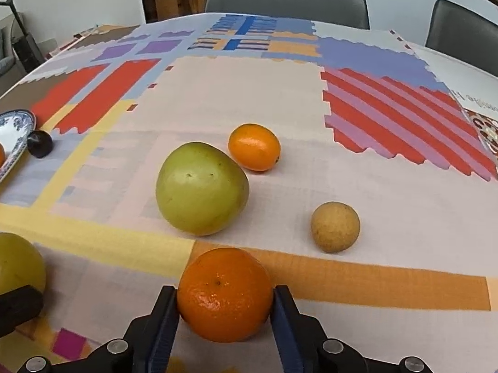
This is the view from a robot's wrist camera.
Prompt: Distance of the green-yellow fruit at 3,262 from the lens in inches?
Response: 4

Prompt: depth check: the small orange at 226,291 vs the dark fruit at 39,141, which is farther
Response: dark fruit

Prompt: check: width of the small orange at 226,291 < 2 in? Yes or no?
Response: Yes.

